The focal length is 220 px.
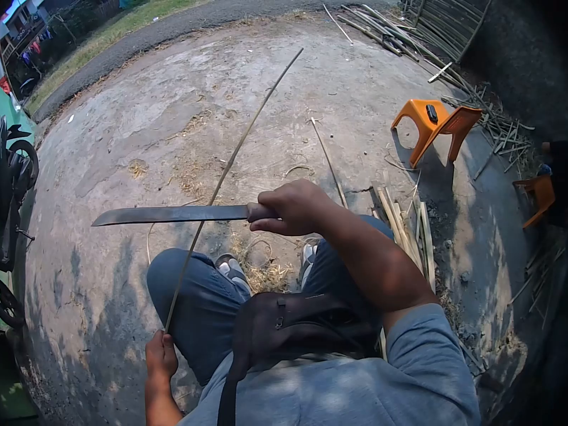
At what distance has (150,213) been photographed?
30.3 centimetres

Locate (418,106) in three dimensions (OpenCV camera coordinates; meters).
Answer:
(0.662, -0.516, 0.825)

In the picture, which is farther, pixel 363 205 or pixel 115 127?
pixel 115 127

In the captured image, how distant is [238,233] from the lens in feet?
2.71

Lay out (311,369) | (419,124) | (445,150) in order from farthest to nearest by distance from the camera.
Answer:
(445,150) > (419,124) > (311,369)

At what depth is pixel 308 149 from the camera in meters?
0.97

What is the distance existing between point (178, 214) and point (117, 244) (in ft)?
2.41

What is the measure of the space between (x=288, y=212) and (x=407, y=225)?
2.212 ft

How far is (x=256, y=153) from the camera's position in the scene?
37.39 inches

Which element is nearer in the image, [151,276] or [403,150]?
[151,276]

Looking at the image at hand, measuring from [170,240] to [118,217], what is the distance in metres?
0.54

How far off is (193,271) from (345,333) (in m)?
0.30

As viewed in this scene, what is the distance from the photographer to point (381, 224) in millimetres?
418

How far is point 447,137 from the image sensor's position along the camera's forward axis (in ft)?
3.14

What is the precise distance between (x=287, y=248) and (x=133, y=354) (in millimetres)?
811

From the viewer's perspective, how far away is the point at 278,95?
1.09 metres

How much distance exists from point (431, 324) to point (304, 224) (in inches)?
10.24

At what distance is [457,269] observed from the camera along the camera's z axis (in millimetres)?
794

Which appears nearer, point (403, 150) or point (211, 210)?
point (211, 210)

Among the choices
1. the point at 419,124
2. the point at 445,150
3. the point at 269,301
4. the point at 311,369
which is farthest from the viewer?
the point at 445,150

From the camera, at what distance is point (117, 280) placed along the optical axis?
2.314ft

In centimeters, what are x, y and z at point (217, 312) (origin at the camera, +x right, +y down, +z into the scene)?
(-12.9, 19.7, 38.4)

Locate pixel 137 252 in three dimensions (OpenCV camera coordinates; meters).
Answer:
(-0.613, 0.165, 0.759)
